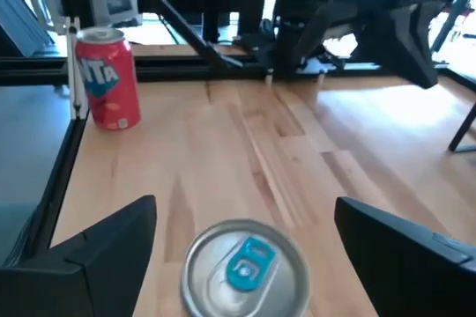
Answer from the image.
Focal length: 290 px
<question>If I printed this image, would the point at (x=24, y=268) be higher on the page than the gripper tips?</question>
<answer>No.</answer>
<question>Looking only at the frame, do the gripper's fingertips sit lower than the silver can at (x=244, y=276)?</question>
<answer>No.</answer>
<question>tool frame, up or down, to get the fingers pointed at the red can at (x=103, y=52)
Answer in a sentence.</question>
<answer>In the tool frame, the vertical direction toward the red can at (x=103, y=52) is up.</answer>
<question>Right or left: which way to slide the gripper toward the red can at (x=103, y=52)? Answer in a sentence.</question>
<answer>To grasp the red can at (x=103, y=52), the jaws have to slide left.</answer>
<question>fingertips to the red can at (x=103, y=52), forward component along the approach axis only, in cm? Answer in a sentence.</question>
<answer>The gripper's remaining advance to be level with the red can at (x=103, y=52) is 25.3 cm.</answer>
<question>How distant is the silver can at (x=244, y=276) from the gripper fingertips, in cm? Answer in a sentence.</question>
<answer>The separation between the fingertips and the silver can at (x=244, y=276) measures 2.9 cm.</answer>
